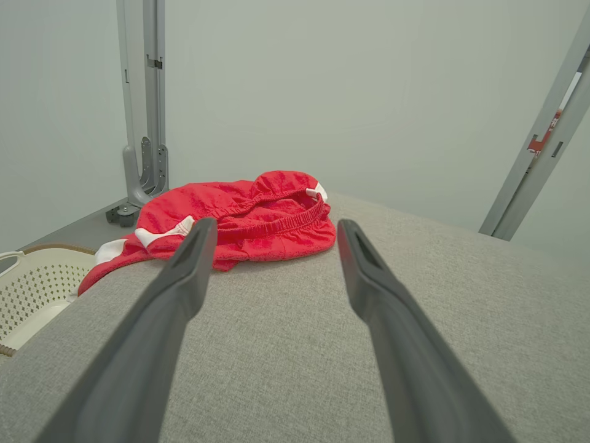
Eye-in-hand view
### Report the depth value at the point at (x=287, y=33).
approximately 73.2 centimeters

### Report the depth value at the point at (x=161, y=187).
approximately 104.8 centimeters

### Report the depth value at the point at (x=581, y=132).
approximately 65.4 centimeters

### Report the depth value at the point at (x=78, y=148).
approximately 71.7 centimeters

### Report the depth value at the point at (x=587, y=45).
approximately 59.3 centimeters

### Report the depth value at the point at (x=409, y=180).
approximately 79.9 centimeters

